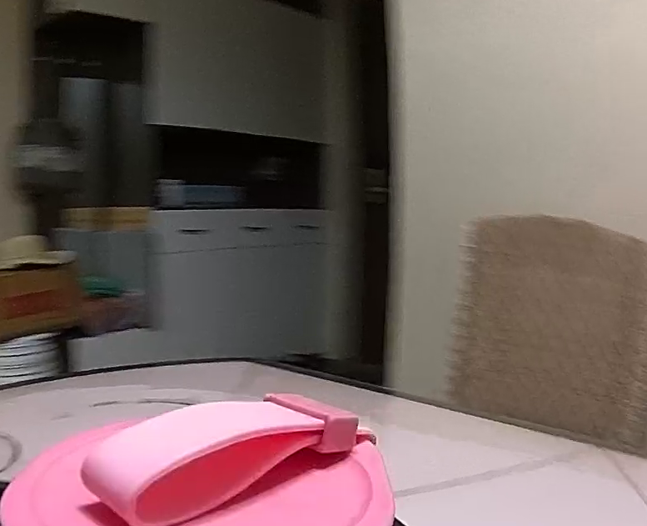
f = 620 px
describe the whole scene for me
A pink lid-like object with a looped band sits on a pale, marble-look table in the foreground. A brown fabric-backed chair stands at the right against a plain light wall. Behind on the left, the dim background has white cabinets with a dark recess and some boxes and clutter.

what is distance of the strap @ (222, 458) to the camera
0.12 meters

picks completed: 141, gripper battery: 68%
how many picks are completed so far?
141 picks have been completed.

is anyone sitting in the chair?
No, it's empty.

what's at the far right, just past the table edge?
It's the back of a chair covered in brown fabric.

